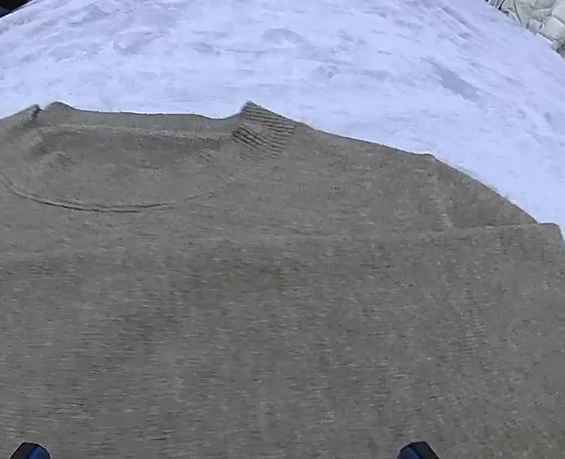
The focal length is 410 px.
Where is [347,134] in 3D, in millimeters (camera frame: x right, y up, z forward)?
(39, 58, 242)

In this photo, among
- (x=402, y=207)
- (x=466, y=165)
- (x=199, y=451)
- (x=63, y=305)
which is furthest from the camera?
(x=466, y=165)

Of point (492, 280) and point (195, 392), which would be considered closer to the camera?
point (195, 392)

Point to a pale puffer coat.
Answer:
(547,1)

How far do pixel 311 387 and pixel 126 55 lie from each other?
291 mm

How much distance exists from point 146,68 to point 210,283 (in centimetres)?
20.8

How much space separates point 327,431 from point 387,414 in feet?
0.07

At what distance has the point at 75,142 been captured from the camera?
20.5 cm

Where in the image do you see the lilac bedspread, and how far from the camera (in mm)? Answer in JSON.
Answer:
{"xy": [366, 41], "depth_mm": 374}

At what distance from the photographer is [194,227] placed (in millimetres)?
170

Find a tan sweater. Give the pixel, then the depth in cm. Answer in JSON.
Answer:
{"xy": [198, 342], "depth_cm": 13.3}

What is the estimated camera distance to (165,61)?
293 mm

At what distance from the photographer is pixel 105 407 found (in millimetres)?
112

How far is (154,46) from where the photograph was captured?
313mm

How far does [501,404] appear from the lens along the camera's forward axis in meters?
0.13

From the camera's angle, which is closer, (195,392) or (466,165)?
(195,392)

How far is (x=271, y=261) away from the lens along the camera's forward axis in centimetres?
16.1

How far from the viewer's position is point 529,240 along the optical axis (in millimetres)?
188

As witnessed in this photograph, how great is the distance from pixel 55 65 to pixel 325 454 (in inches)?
13.11

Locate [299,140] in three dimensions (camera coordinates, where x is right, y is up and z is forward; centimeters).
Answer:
(1.0, 4.8, 21.9)
